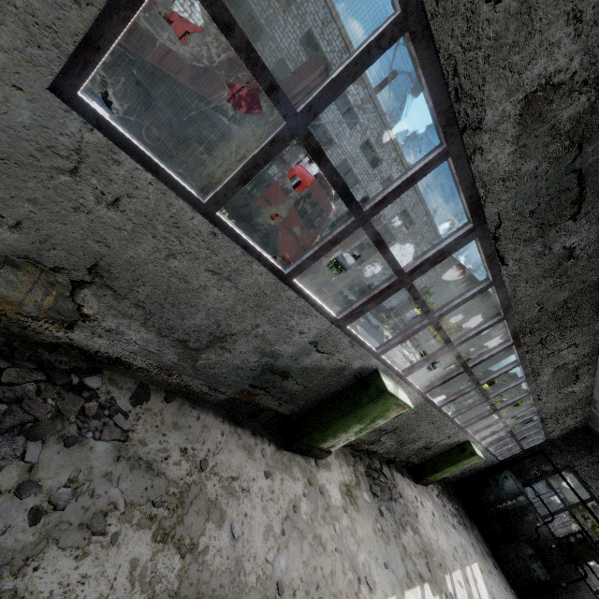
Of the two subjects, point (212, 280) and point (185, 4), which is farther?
point (185, 4)

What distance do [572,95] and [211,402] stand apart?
6.20 meters

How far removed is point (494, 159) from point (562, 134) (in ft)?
2.64

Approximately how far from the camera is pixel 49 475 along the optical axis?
9.62 feet

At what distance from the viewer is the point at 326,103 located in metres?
2.62

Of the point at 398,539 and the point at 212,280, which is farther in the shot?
the point at 398,539

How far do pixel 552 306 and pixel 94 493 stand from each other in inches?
309

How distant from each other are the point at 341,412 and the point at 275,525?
6.95 ft

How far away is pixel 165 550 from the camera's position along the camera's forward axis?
334 centimetres

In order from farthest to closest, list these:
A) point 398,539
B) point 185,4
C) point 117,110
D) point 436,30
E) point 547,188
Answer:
point 185,4
point 117,110
point 398,539
point 547,188
point 436,30

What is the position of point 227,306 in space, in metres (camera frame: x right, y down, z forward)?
(-0.92, 0.09, 3.84)

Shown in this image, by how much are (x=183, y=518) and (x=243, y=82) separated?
1018cm

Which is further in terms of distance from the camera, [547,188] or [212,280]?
[547,188]

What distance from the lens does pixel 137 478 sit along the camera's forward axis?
3559 millimetres

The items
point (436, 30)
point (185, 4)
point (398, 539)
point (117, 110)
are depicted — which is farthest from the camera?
point (185, 4)

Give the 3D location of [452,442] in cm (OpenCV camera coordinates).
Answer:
(537, 501, 1052)

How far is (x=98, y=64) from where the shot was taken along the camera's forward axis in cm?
211

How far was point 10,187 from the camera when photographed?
2.43 meters

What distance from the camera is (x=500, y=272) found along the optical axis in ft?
15.8

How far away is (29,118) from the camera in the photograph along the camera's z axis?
7.16 feet

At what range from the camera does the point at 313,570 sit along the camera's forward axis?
4840 mm

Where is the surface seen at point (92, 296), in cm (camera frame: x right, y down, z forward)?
(-226, -4, 327)

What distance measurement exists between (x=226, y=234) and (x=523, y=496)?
1815 cm
